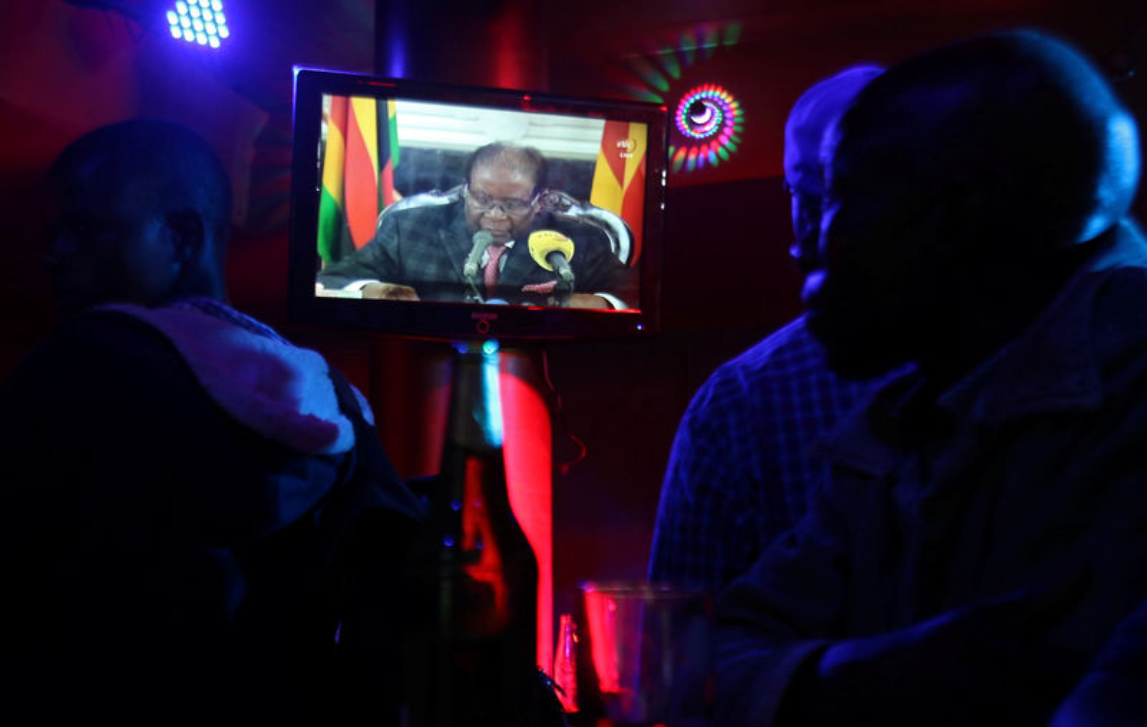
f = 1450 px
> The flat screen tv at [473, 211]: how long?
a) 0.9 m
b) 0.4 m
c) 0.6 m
c
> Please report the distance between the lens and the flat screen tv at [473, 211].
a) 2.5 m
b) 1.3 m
a
